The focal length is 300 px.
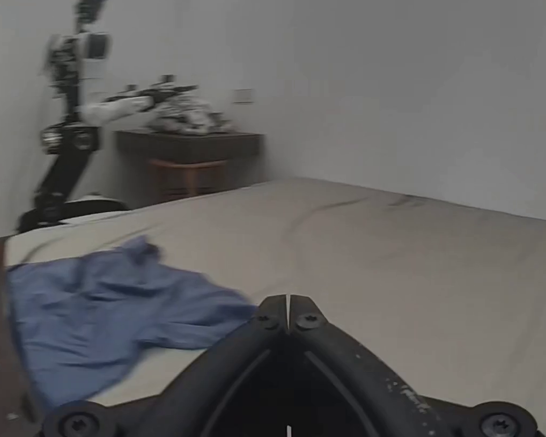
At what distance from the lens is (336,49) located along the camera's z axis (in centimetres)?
141.8

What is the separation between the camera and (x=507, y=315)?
47.6 cm

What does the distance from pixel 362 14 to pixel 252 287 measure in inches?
56.24

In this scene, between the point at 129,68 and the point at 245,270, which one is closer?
the point at 245,270

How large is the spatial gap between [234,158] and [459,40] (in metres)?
1.352

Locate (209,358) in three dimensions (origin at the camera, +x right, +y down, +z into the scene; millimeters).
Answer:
(-17, 38, 77)

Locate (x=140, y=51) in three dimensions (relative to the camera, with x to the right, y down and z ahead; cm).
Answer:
(-106.9, -125.4, 198.9)

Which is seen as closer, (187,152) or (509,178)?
(509,178)

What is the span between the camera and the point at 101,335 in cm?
44.4

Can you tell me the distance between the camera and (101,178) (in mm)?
2006

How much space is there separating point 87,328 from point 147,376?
15.8 cm

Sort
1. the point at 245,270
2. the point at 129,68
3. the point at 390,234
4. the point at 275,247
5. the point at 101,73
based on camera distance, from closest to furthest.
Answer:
the point at 245,270 → the point at 275,247 → the point at 390,234 → the point at 101,73 → the point at 129,68

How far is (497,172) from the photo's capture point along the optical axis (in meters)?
1.086

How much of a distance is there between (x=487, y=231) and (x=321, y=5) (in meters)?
1.425

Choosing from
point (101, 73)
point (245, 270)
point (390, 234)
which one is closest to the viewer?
point (245, 270)

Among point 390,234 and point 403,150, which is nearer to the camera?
point 390,234

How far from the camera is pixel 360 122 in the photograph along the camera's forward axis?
145.0cm

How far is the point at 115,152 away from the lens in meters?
2.049

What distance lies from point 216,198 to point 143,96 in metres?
0.645

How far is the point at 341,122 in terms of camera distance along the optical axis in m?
1.516

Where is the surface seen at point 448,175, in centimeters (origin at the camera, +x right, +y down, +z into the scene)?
(80.7, -17.6, 123.8)

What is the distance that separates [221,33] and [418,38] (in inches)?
55.87

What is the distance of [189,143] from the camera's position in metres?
1.481
